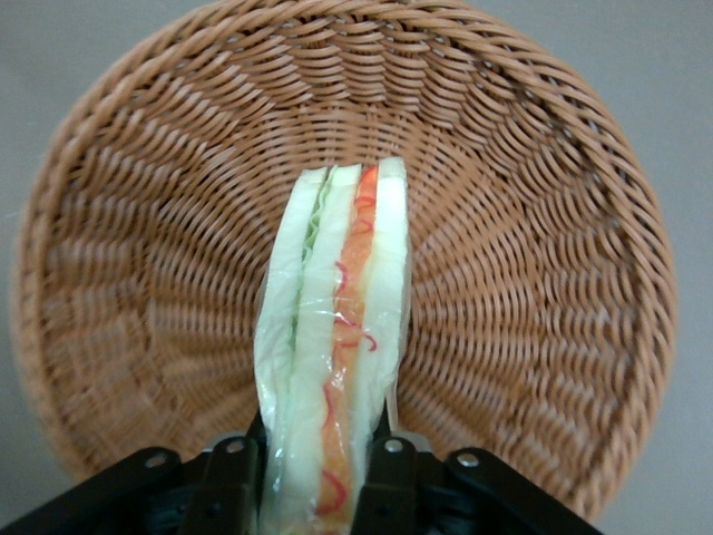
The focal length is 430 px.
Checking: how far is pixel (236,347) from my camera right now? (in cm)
Close to 23.8 cm.

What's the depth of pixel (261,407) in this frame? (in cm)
Looks like 13.3 cm.

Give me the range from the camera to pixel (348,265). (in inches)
About 5.9 in from the camera.

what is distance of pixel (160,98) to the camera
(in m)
0.186 m, roughly.

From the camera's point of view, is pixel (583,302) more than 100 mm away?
Yes

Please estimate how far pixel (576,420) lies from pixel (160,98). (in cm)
Around 24.1 cm, point to point.

